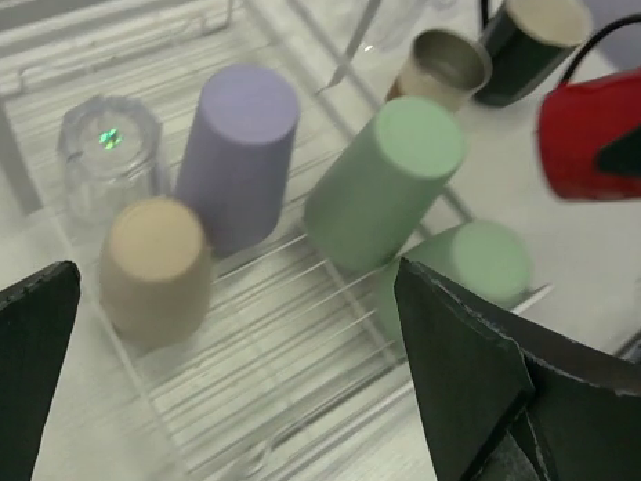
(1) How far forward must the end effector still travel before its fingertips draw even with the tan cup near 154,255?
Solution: Roughly 9.8 cm
